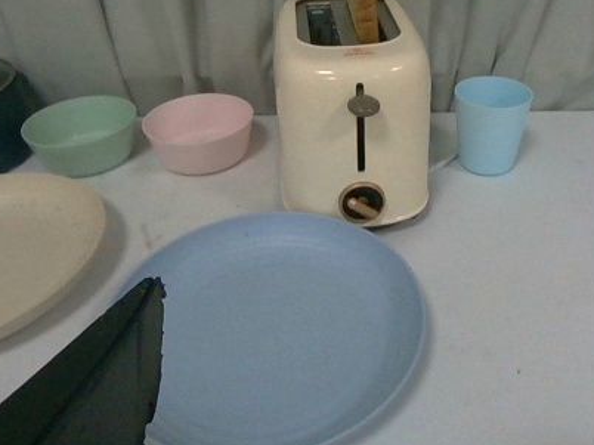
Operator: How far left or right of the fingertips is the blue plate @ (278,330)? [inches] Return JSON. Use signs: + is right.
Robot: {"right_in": -1.9}
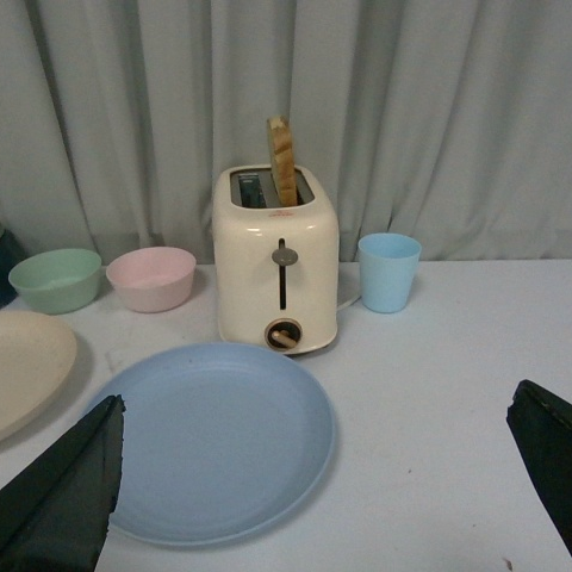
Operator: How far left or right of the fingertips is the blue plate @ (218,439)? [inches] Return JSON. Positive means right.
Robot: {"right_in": -1.8}
